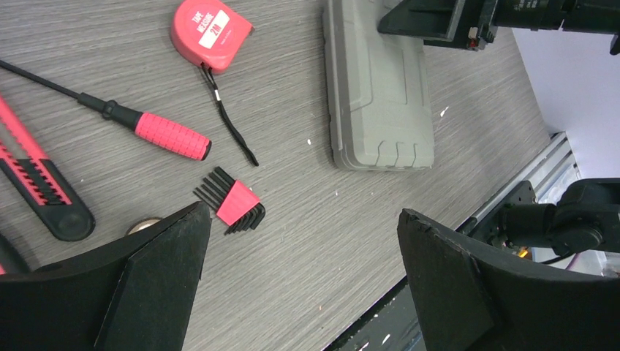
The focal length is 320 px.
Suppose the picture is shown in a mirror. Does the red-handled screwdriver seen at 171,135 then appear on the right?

Yes

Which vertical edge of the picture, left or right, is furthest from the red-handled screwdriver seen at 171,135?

Right

